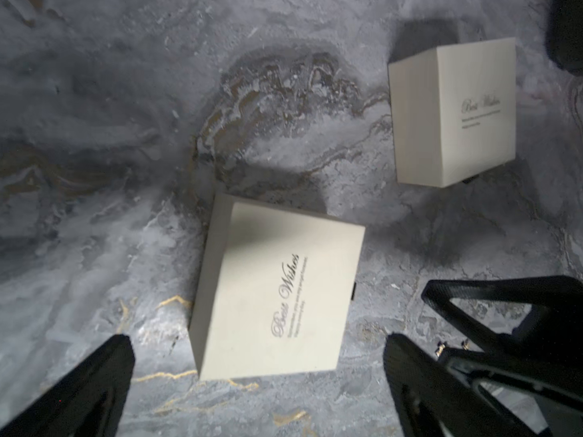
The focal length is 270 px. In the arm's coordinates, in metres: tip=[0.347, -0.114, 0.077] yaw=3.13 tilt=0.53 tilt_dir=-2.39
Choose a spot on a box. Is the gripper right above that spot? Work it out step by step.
Box: at (280, 261)
Where the gripper would land: (233, 307)
Offset right in the picture ≈ 0.024 m
Offset up in the picture ≈ 0.017 m
Picture right, in the arm's axes = (cos(yaw), sin(yaw)) = (cos(3.13), sin(3.13)) = (-1.000, 0.012)
Picture up, in the arm's axes = (-sin(yaw), cos(yaw)) = (-0.012, -1.000)
Move = offset right * picture right + offset up * picture up = 0.024 * (-1.000, 0.012) + 0.017 * (-0.012, -1.000) = (-0.024, -0.017) m
Goal = tip + move = (0.347, -0.114) + (-0.024, -0.017) = (0.323, -0.131) m
Distance to move = sqrt((-0.024)^2 + (-0.017)^2) = 0.029 m
Lined up (within 0.02 m)? 0.029 >= 0.02, so no
